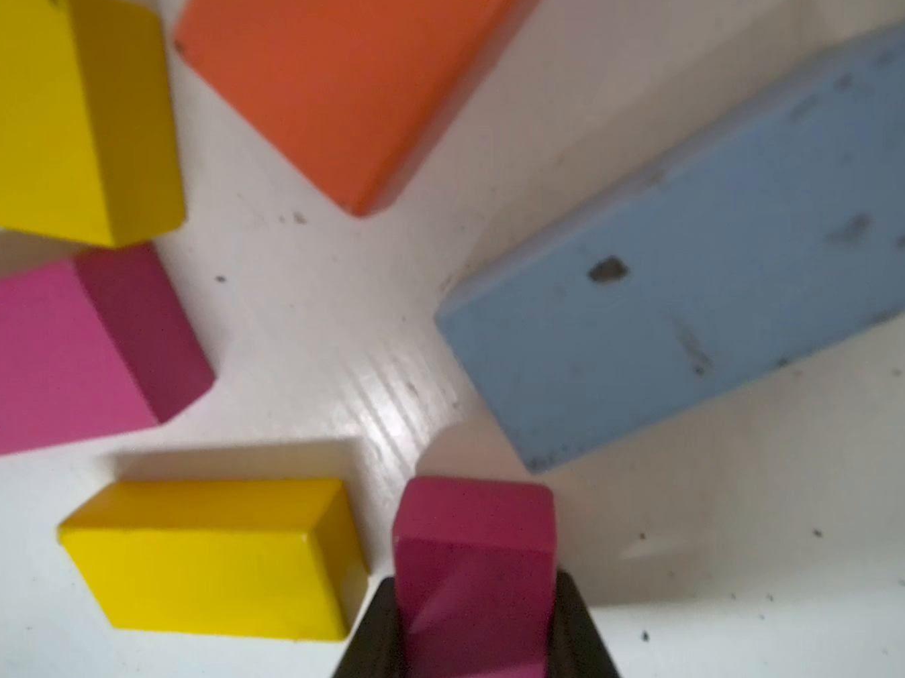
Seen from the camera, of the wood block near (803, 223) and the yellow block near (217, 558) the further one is the yellow block.
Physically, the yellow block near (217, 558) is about 60 millimeters in length.
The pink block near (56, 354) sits 75 millimeters from the camera.
